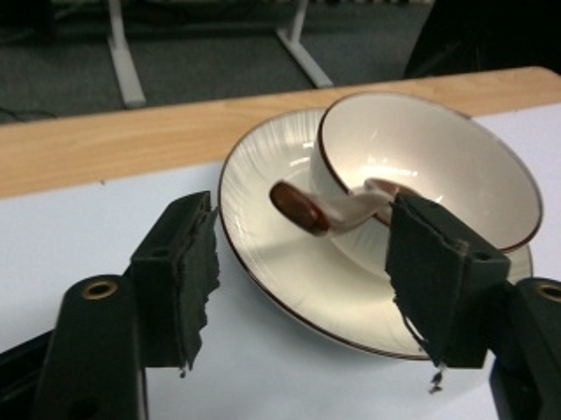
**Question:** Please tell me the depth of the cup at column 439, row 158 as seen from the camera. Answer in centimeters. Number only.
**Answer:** 22.7

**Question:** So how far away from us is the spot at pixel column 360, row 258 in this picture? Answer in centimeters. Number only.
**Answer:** 18.2

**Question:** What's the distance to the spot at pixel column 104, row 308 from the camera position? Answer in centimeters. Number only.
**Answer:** 6.4

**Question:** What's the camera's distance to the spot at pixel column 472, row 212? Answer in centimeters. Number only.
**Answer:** 21.0

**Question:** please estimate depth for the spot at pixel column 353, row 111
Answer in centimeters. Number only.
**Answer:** 21.5

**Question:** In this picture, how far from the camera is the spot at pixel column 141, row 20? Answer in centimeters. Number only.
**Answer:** 168.1

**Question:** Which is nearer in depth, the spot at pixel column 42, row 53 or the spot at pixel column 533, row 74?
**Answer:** spot at pixel column 533, row 74

